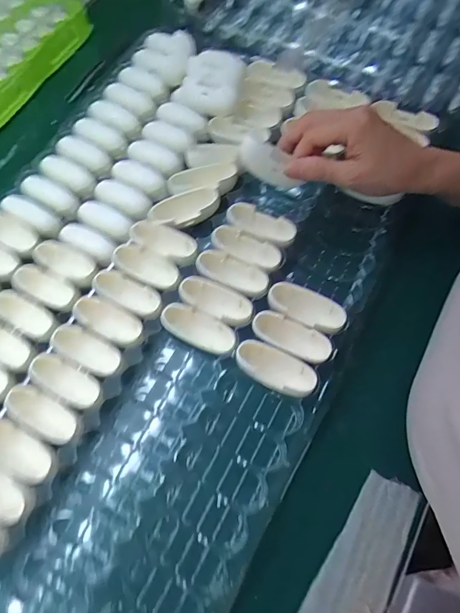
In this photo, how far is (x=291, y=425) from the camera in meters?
0.33

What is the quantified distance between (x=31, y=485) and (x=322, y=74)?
533 mm

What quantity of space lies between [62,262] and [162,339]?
134mm

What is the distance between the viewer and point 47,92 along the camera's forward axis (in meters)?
0.52

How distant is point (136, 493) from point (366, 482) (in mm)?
186

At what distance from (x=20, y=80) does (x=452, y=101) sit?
0.53 m

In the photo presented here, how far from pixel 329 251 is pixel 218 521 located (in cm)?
26.7

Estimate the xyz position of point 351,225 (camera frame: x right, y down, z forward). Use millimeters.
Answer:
(124, -83, 405)

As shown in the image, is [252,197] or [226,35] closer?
[252,197]

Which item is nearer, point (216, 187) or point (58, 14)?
point (216, 187)

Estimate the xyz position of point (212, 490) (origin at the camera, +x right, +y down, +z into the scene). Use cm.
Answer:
(-1.4, 14.8, 31.5)

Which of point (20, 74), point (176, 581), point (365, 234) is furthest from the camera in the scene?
point (20, 74)

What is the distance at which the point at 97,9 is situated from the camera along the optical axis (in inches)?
22.39

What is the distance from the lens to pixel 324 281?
15.16 inches

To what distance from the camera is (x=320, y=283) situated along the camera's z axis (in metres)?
0.39

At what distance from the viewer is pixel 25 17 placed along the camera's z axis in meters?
0.53

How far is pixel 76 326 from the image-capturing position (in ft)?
1.14

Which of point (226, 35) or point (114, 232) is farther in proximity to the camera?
point (226, 35)

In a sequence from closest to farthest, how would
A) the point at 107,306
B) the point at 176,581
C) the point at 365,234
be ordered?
the point at 176,581
the point at 107,306
the point at 365,234

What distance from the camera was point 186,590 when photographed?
28.5 cm

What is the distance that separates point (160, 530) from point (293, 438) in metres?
0.13

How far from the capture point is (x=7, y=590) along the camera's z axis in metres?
0.30

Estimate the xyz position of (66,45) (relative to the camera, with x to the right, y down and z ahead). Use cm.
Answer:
(-21.9, -35.2, 53.3)
